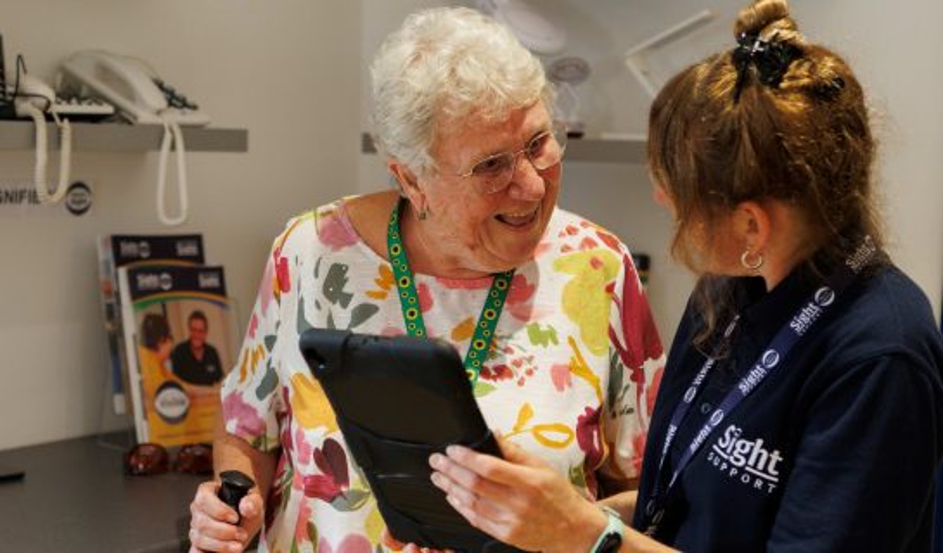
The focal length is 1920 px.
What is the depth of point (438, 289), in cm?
249.8
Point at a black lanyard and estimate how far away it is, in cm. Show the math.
Position in the image: (751, 375)
Endpoints: (644, 524), (869, 237)
Size in pixels = sqrt((869 - 644)^2 + (524 - 237)^2) = 365 px
True size: about 38.4 cm
Distance = focal length * true size / size in pixels = 1920 * 38.4 / 365 = 202.0 cm
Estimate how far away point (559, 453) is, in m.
2.419
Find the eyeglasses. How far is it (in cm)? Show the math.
Position in the image: (507, 161)
Endpoints: (473, 184), (564, 137)
Size in pixels = sqrt((564 - 473)^2 + (184 - 137)^2) = 102 px
True size: about 13.0 cm
Distance = focal length * true size / size in pixels = 1920 * 13.0 / 102 = 244.7 cm
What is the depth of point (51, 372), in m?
3.149
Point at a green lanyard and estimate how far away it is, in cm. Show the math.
Position in the image: (416, 311)
Endpoints: (386, 244), (490, 344)
Size in pixels = sqrt((490 - 386)^2 + (344 - 244)^2) = 144 px
True size: about 18.7 cm
Distance = focal length * true size / size in pixels = 1920 * 18.7 / 144 = 249.3 cm
